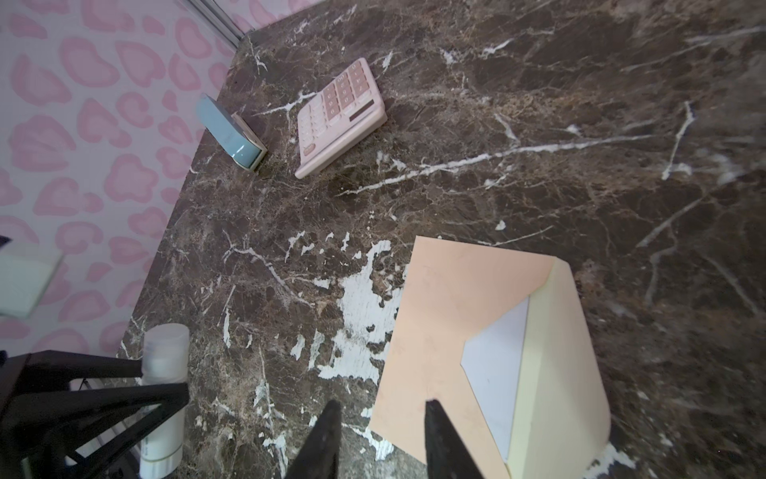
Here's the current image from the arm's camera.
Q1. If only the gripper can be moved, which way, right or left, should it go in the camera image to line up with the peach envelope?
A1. Right

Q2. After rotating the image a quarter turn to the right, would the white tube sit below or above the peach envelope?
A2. Above

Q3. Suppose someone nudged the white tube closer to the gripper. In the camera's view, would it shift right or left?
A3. Right

